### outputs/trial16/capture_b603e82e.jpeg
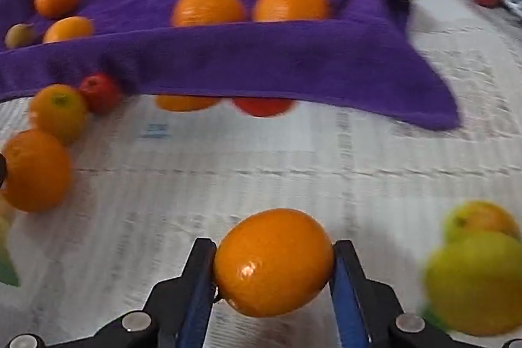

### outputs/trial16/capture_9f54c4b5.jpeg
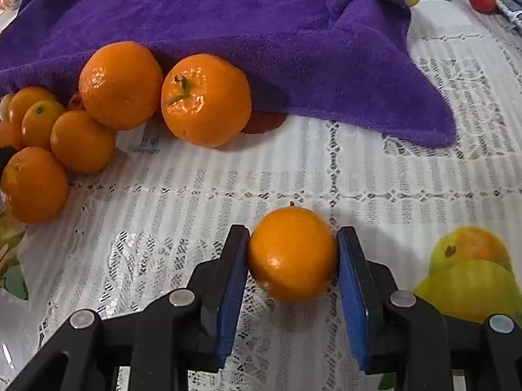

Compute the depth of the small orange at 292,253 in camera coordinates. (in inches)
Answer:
4.0 inches
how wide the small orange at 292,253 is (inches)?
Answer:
1.2 inches
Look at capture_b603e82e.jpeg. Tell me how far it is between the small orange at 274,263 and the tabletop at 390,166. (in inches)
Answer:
3.6 inches
